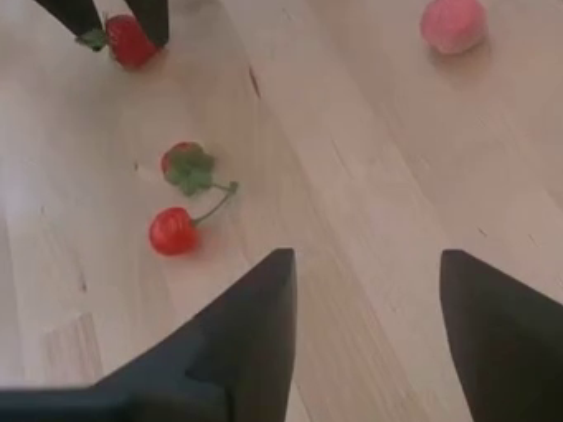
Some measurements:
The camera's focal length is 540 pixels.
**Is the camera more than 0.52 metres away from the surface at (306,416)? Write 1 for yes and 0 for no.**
0

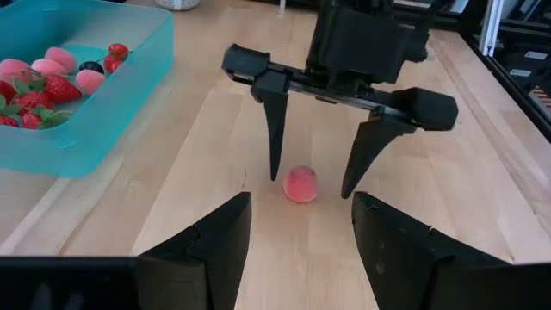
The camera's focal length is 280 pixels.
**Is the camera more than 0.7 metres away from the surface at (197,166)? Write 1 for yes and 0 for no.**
0

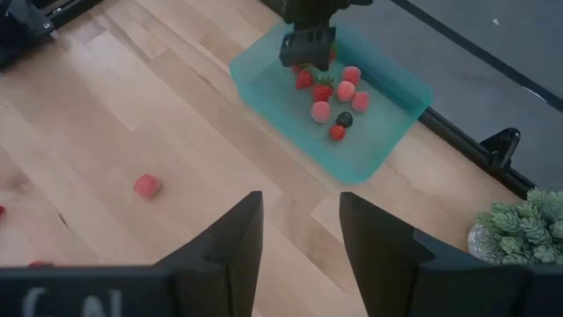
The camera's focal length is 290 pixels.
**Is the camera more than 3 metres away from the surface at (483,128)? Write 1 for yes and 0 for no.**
0

